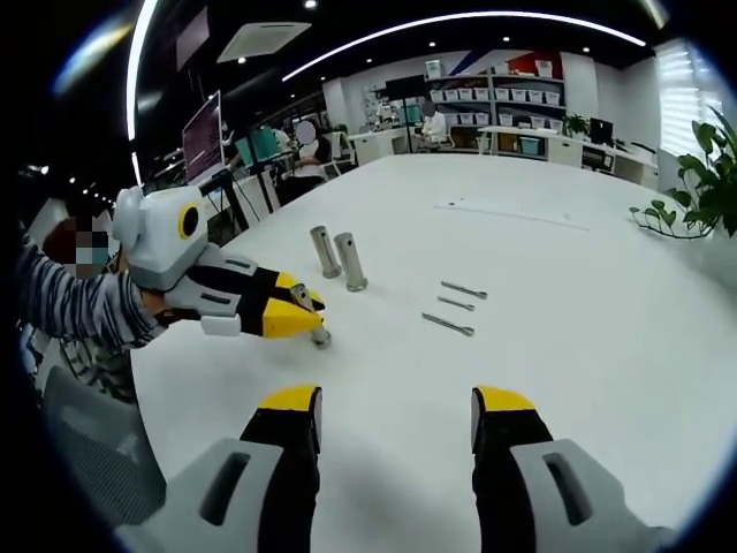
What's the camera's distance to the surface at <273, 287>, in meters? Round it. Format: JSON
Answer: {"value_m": 0.19}
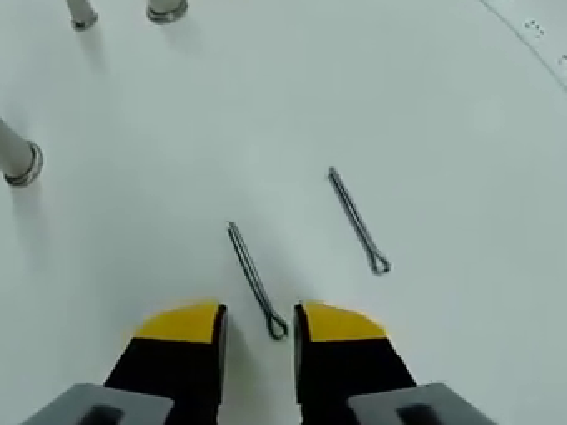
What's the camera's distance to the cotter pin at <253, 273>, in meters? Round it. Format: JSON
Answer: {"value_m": 0.14}
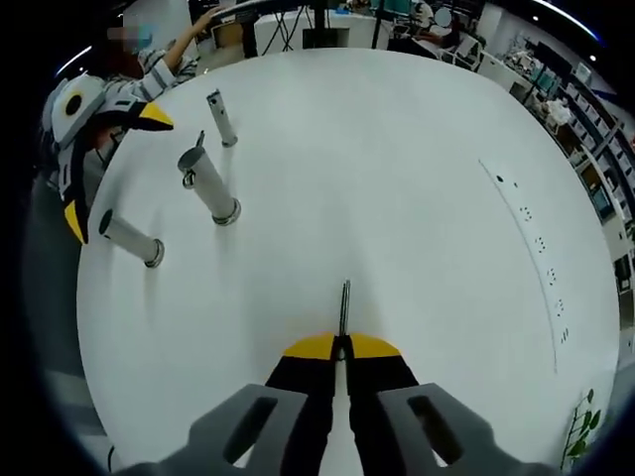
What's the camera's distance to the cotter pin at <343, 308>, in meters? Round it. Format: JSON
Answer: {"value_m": 0.13}
